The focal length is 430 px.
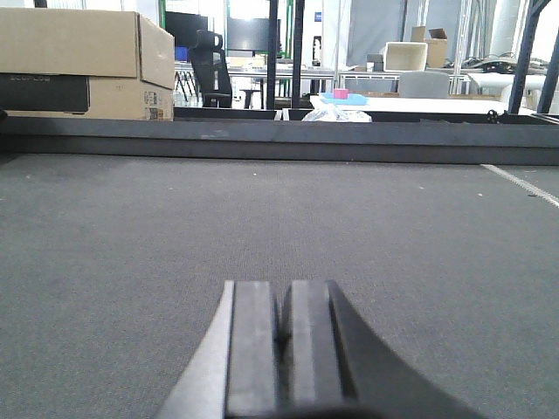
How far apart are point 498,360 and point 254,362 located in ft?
1.108

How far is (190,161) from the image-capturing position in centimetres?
89.7

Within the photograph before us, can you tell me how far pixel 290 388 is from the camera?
0.077m

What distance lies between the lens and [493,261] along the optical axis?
0.511m

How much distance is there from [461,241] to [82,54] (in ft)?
2.584

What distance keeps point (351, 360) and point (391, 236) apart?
50.9cm

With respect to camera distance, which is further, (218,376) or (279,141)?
(279,141)

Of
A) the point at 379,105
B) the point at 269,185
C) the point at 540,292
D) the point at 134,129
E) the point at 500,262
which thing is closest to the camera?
the point at 540,292

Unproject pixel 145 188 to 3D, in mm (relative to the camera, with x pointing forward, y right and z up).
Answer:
(729, -223, 12)

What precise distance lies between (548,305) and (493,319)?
2.71 inches

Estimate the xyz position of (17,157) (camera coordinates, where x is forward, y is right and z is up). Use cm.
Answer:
(89.7, -53.5, 7.9)

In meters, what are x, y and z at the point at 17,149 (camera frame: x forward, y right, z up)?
(0.930, -0.553, 0.099)

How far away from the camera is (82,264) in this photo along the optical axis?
0.477m

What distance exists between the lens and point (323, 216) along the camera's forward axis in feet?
2.049

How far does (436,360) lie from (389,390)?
31.5 cm

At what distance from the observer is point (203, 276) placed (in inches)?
18.15

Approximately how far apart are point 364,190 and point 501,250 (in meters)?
0.254

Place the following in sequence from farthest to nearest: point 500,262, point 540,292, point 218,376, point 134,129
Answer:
point 134,129 → point 500,262 → point 540,292 → point 218,376

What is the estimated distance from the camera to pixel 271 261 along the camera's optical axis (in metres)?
0.494

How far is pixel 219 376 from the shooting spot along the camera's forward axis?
0.261 ft

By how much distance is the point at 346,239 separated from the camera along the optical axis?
554mm

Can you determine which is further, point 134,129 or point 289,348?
point 134,129

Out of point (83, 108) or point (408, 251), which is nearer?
point (408, 251)
